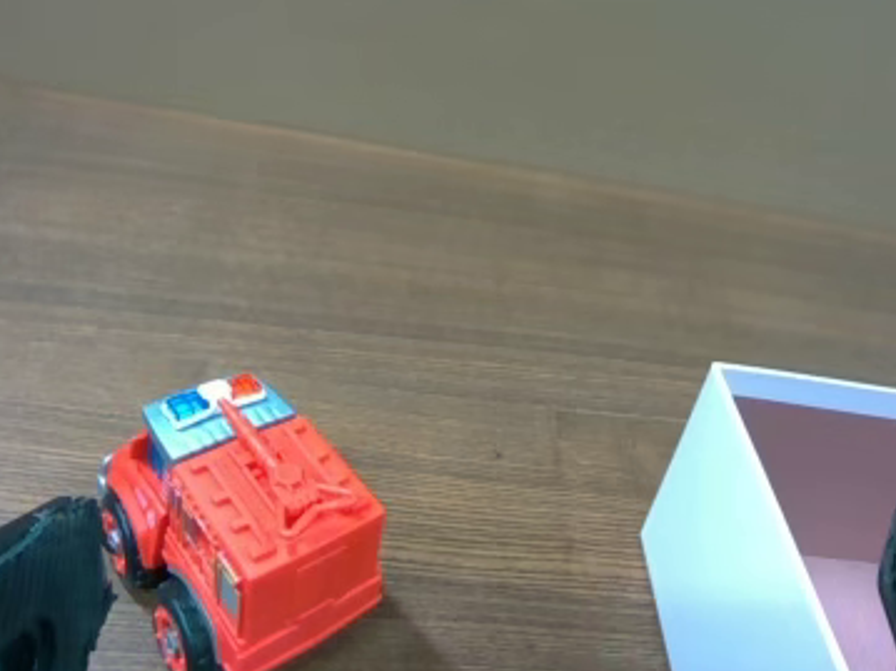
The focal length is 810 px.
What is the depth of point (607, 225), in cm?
56.9
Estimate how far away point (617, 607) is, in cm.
29.9
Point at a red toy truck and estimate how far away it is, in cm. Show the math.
Position in the image: (243, 520)
Opposite edges: (171, 398), (308, 647)
Size in pixels = √((308 − 171)² + (647 − 398)²) = 284 px
Actual size ≈ 7.7 cm
Distance from the camera = focal length × actual size / size in pixels = 810 × 7.7 / 284 = 22.0 cm
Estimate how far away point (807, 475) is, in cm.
30.6
